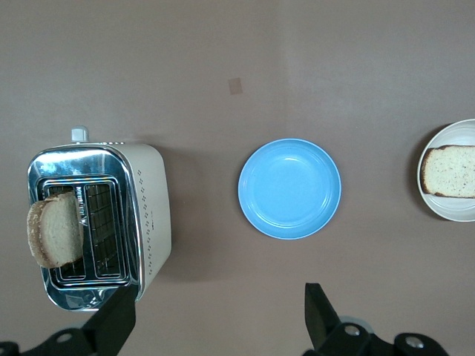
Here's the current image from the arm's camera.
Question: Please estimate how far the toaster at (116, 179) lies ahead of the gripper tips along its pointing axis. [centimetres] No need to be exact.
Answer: roughly 24 centimetres

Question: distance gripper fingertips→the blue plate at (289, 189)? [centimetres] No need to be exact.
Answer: roughly 43 centimetres

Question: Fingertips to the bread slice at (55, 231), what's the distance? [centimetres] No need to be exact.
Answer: roughly 33 centimetres

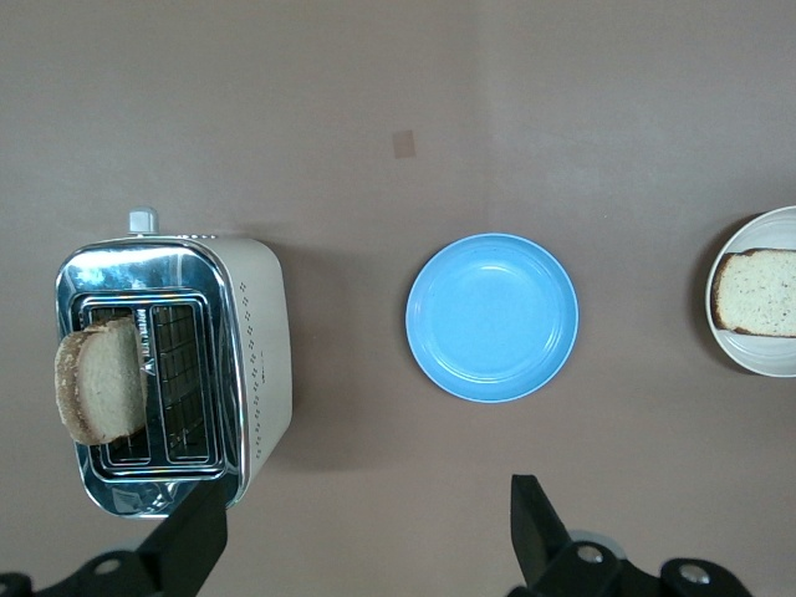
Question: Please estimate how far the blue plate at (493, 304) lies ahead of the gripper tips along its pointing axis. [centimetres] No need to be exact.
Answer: roughly 41 centimetres

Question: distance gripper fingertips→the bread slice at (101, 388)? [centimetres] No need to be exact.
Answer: roughly 32 centimetres

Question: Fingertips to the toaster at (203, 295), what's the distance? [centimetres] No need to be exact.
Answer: roughly 29 centimetres

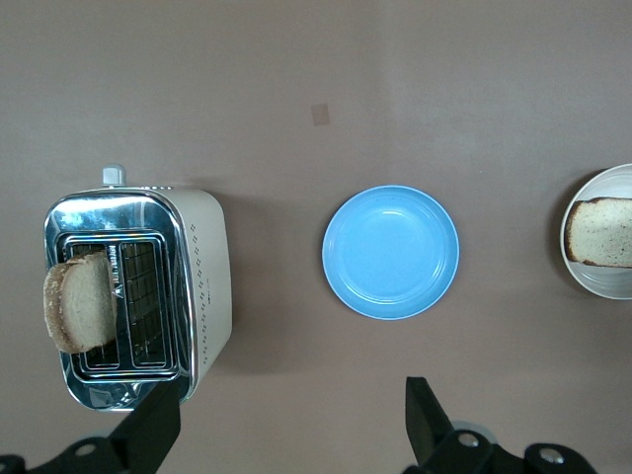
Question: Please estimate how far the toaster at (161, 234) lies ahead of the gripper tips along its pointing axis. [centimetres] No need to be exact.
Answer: roughly 24 centimetres

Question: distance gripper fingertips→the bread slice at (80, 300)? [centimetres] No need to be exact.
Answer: roughly 32 centimetres

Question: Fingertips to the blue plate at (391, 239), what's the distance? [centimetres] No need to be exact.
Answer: roughly 43 centimetres

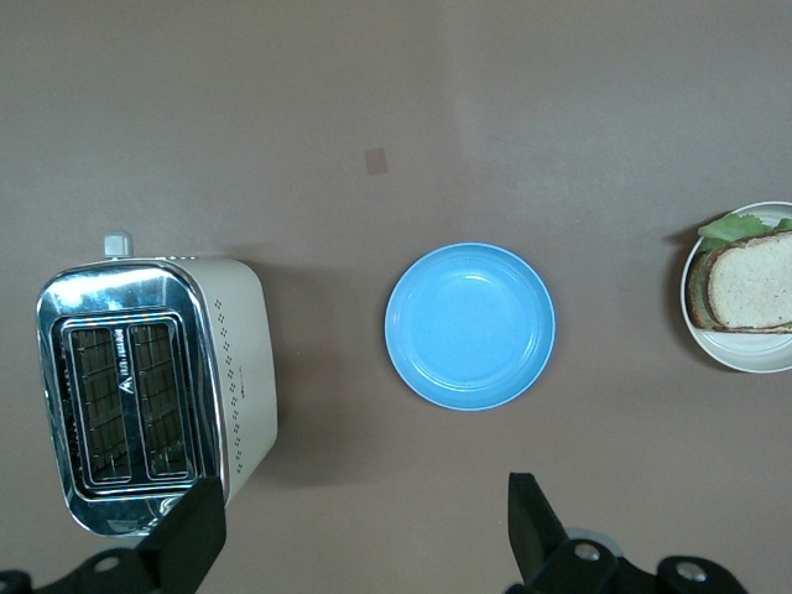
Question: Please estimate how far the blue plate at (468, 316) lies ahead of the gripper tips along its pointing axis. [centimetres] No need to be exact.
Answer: roughly 42 centimetres

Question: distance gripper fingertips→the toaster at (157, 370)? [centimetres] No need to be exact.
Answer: roughly 34 centimetres

